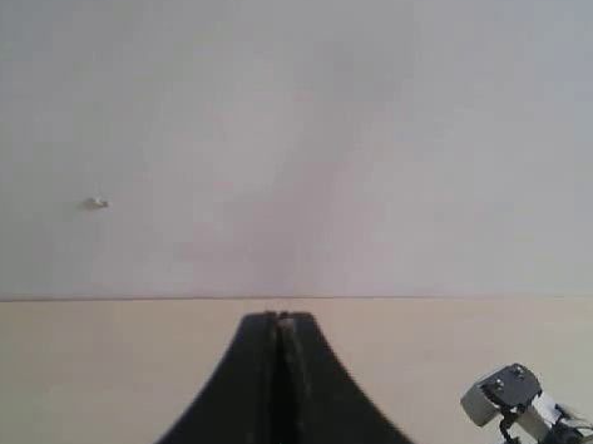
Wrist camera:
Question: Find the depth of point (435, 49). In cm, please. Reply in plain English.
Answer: From where the picture was taken, point (435, 49) is about 55.8 cm away.

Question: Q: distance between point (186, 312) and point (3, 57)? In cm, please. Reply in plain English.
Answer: The 3D distance between point (186, 312) and point (3, 57) comes to 33.3 cm.

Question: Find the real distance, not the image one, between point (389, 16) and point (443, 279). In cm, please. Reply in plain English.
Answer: distance from point (389, 16) to point (443, 279) is roughly 37.5 cm

